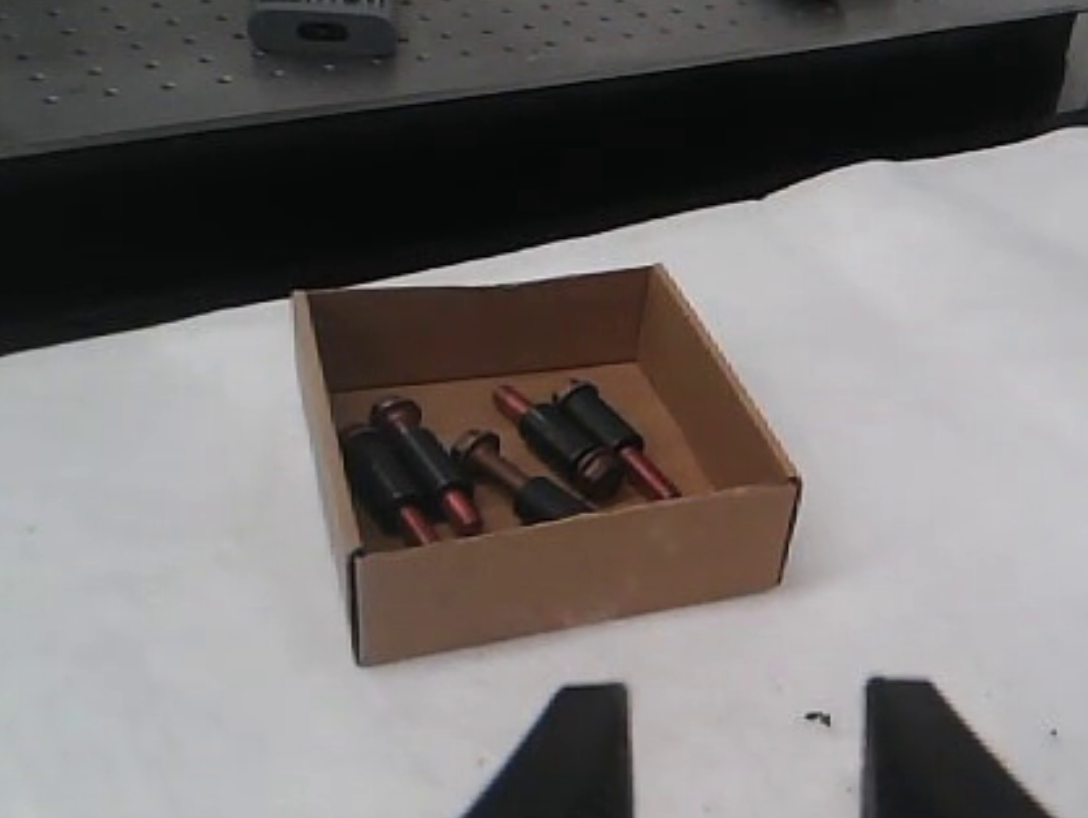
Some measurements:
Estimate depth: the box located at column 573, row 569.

Roughly 0.414 metres

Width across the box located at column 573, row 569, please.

Roughly 0.151 metres

